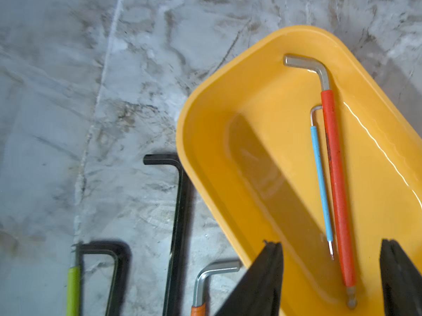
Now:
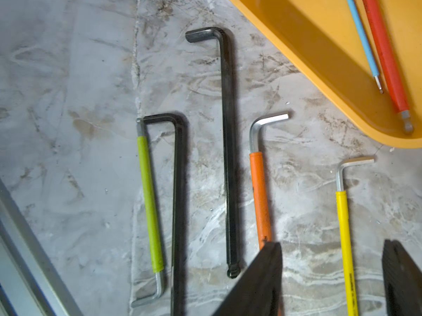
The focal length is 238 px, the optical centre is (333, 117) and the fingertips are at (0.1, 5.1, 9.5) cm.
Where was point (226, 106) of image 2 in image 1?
[175, 244]
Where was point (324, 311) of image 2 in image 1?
out of view
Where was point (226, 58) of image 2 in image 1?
[184, 189]
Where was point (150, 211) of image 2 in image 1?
out of view
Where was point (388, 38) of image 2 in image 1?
[345, 205]
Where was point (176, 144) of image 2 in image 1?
[113, 279]
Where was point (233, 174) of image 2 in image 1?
out of view
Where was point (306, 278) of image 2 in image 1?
out of view
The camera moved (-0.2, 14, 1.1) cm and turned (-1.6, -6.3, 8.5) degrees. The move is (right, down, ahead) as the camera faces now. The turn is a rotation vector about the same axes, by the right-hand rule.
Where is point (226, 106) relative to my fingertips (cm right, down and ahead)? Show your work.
Same point in image 1: (175, 244)
Lens distortion: small
Corrected for the turn = (175, 244) rotated by (1.6, 6.3, -8.5) degrees = (230, 247)
Disparity in y = 247 - 106 = 141 px
Pixels from centre = 247 - 117 = 130 px
Depth = (focal length × move down - pixels from centre × move ahead) / disparity = (238 × 14 - 130 × 1.1) / 141 = (3332 - 143) / 141 = 3189 / 141 = 22.6 cm
Right of the camera = (x - centre x) × depth / focal length = (226 - 333) × 22.6 / 238 = -10.2 cm
Down from the camera = (y - centre y) × depth / focal length = (106 - 117) × 22.6 / 238 = -1.0 cm
Offset = (right, down, depth) - fingertips = (-10.2, -1.0, 22.6) - (0.1, 5.1, 9.5) = (-10.3, -6.1, 13.1) cm
Between the fingers? no
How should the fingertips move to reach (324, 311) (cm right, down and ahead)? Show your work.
Same point in image 1: out of view, so can't triangulate
Depth ≈ 20.2 cm
Right of the camera ≈ -0.7 cm
Down from the camera ≈ 15.4 cm
Offset = (right, down, depth) - fingertips = (-0.7, 15.4, 20.2) - (0.1, 5.1, 9.5) = (-0.8, 10.3, 10.7) cm
Between the fingers? no
